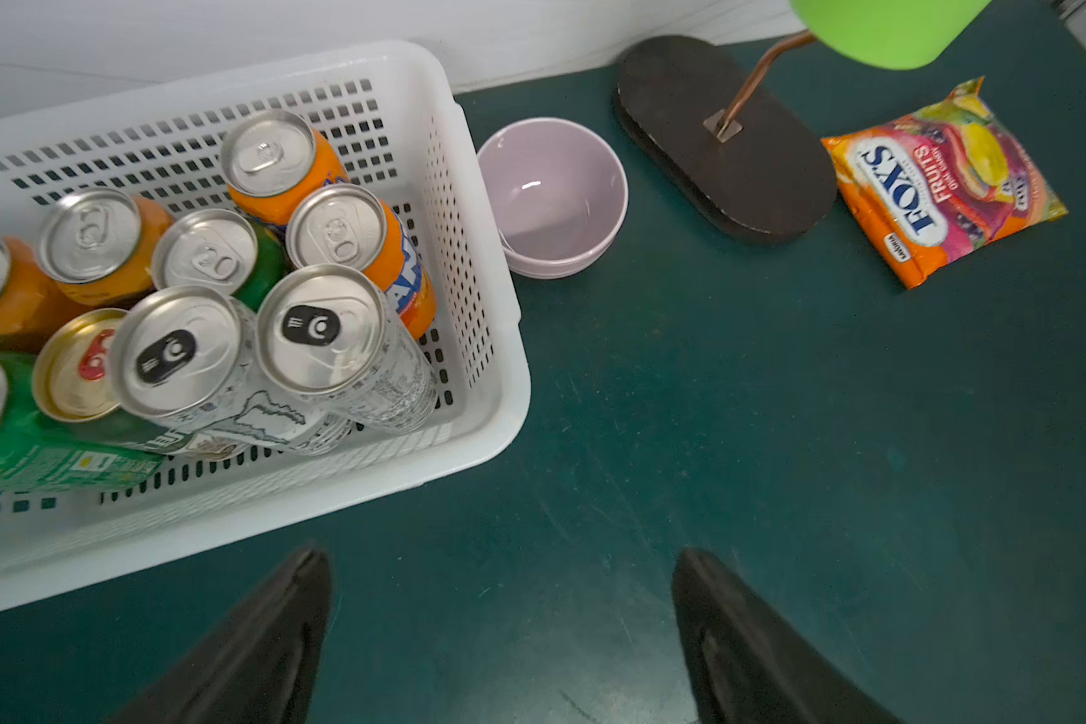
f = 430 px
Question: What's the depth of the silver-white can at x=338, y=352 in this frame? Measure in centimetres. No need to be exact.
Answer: 18 centimetres

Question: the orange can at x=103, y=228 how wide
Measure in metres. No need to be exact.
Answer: 0.06 metres

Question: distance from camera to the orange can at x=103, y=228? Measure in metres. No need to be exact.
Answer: 0.23 metres

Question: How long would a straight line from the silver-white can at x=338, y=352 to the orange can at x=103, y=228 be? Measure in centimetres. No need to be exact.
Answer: 17 centimetres

